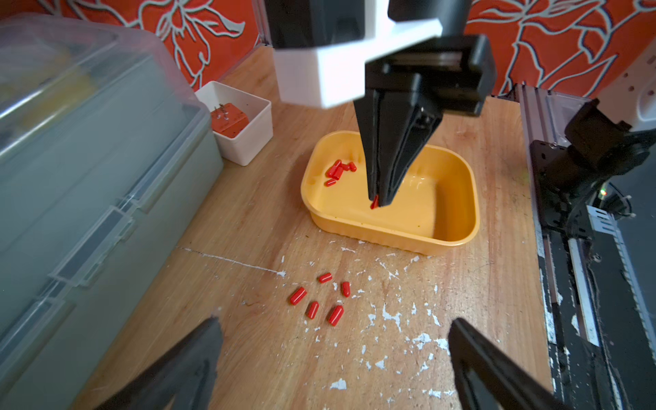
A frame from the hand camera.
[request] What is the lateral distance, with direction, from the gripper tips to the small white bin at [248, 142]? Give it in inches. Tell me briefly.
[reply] Best guess: 5.7in to the left.
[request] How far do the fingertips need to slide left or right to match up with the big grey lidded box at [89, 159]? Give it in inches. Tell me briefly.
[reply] Maybe 9.3in to the left.
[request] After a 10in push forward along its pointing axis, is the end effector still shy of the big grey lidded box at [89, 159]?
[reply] Nope.
